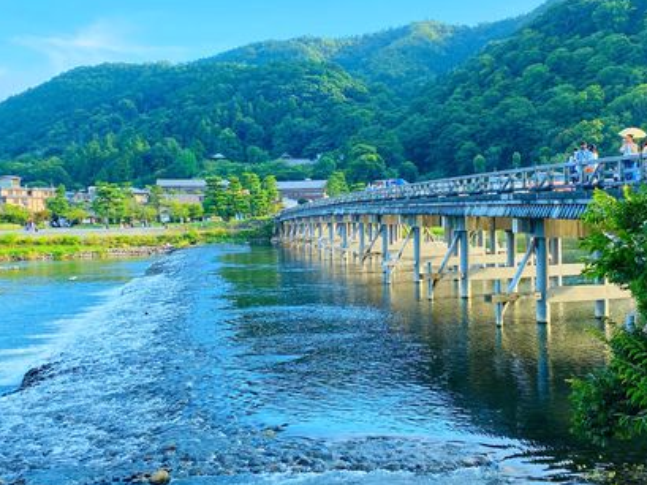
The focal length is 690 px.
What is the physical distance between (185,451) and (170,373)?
639 centimetres

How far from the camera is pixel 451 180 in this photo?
29.7 meters

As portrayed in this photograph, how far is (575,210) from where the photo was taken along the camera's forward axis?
54.0 ft

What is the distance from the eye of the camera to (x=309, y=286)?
3619 cm

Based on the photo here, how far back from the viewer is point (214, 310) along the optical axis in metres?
29.8

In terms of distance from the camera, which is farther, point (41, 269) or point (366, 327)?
point (41, 269)

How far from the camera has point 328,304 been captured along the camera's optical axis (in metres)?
29.9

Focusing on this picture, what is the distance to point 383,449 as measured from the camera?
39.4 feet

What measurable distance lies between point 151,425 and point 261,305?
16351 mm

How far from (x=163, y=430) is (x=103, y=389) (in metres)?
4.23

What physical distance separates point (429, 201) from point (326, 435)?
19.3 metres

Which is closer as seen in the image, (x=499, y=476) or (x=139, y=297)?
(x=499, y=476)

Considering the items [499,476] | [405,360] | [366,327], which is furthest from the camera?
[366,327]

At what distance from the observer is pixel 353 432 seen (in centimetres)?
1305

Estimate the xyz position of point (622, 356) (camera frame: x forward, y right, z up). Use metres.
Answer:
(7.13, 3.16, -1.21)

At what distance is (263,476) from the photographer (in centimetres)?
1121

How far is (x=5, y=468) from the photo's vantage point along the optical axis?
41.3 feet

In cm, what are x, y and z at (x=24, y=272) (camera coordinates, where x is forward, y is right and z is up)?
(5543, -2292, -229)

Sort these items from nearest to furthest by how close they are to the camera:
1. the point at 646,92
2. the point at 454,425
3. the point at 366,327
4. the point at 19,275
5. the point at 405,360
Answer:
1. the point at 454,425
2. the point at 405,360
3. the point at 366,327
4. the point at 19,275
5. the point at 646,92

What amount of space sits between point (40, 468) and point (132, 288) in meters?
29.0

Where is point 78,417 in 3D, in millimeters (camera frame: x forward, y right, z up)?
(15097, -5114, -3679)

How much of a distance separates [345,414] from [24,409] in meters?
7.45

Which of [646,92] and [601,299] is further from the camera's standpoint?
[646,92]
